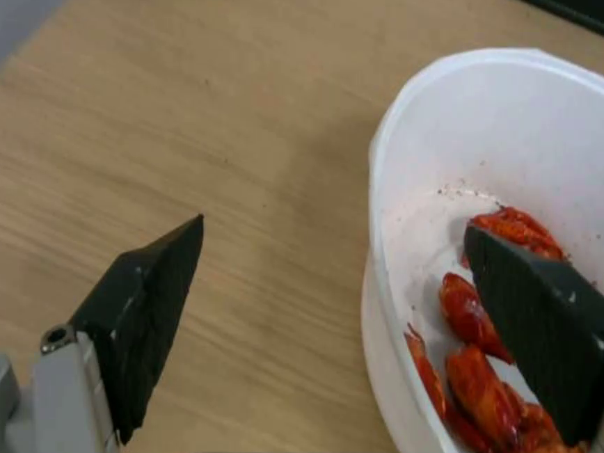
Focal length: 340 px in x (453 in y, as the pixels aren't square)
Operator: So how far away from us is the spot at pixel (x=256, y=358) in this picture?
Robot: approx. 23 cm
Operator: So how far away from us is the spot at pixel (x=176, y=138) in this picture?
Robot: approx. 29 cm
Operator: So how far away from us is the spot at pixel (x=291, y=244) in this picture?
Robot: approx. 26 cm
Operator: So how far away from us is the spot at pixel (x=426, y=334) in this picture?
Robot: approx. 23 cm
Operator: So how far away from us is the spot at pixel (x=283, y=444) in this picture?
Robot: approx. 21 cm
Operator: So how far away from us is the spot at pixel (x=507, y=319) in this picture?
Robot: approx. 10 cm
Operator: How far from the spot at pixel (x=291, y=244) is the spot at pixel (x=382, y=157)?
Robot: approx. 10 cm
